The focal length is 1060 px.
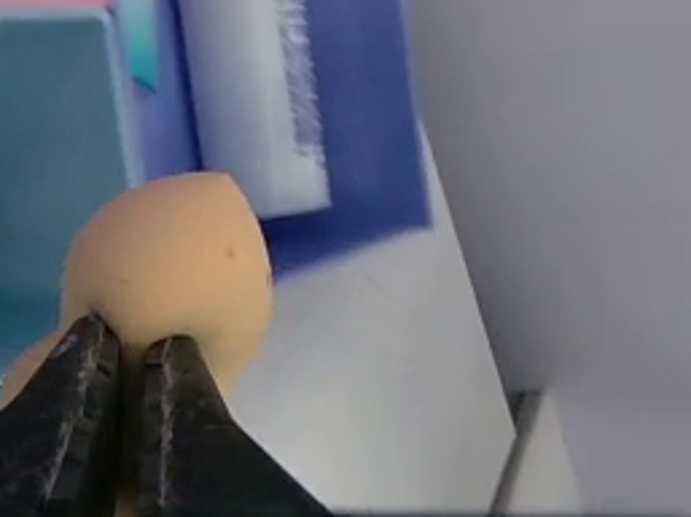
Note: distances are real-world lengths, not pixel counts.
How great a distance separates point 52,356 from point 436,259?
475 mm

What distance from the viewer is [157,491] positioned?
87mm

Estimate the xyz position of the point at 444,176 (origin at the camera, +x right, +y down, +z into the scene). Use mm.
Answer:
(58, -50, 653)

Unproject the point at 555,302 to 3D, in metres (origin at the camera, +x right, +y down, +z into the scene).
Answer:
(0.127, 0.027, 0.686)

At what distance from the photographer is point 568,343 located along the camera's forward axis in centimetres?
70.1

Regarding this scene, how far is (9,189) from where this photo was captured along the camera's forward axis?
0.255 metres

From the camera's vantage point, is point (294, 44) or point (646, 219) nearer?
point (294, 44)

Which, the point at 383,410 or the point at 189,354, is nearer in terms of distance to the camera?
the point at 189,354

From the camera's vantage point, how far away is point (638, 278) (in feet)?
2.146

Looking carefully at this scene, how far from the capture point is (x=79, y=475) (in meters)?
0.091

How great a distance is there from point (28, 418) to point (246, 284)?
50mm

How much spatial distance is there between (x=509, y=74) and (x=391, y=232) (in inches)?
10.03

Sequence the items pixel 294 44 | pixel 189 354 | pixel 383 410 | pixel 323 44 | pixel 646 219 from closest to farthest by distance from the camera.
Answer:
pixel 189 354
pixel 294 44
pixel 323 44
pixel 383 410
pixel 646 219

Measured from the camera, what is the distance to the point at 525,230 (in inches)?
25.91

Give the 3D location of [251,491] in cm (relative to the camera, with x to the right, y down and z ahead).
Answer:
(-0.8, 1.9, 8.8)

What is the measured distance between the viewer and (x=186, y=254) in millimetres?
142

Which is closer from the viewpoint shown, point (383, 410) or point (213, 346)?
point (213, 346)

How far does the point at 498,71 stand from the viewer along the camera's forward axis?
60.3 cm

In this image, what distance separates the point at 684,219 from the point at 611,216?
0.124 ft

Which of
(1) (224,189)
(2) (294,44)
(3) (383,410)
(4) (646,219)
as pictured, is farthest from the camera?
(4) (646,219)

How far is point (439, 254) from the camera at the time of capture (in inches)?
23.52

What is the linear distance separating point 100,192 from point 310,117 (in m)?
0.142

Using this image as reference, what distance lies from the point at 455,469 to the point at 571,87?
0.711 feet
